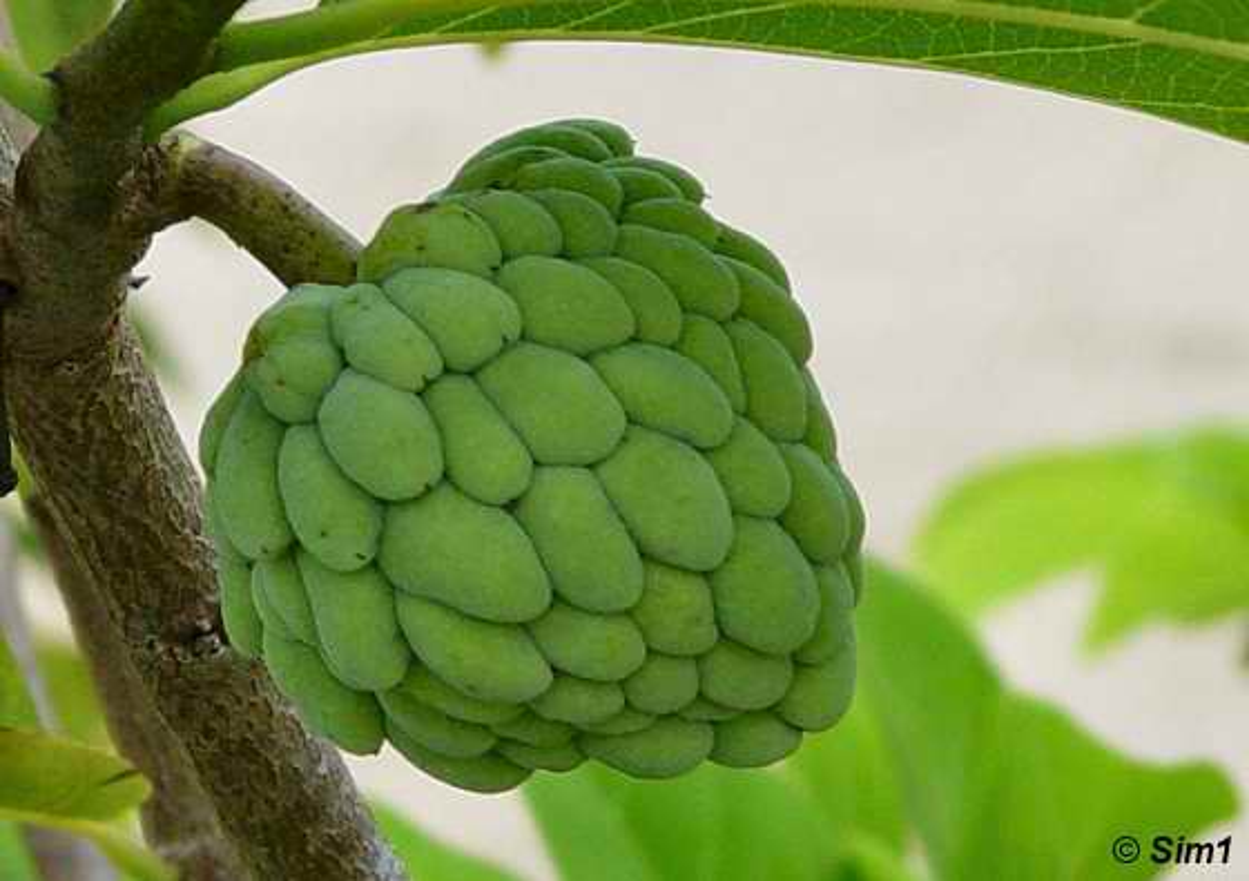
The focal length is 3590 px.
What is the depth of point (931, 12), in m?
0.434
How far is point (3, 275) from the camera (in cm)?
42.0
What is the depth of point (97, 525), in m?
0.438
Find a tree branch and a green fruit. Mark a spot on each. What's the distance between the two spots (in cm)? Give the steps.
Tree branch: at (253, 213), depth ≈ 43.4 cm
Green fruit: at (540, 482), depth ≈ 40.9 cm
Difference across the image ≈ 4.8 cm
Depth difference = 43.4 - 40.9 = 2.5 cm
Distance = √(difference across the image² + depth difference²) = √(4.8² + 2.5²) = 5.4 cm
